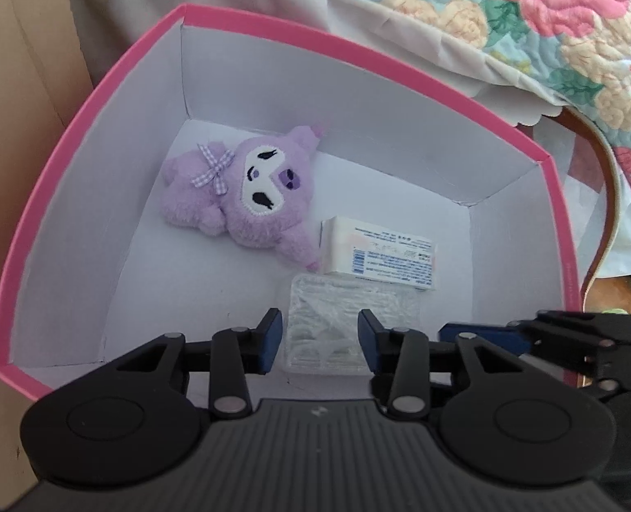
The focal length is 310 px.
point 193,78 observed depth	17.3cm
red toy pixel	not found
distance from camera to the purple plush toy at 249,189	17.3cm
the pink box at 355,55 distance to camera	14.9cm
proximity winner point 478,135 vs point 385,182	point 478,135
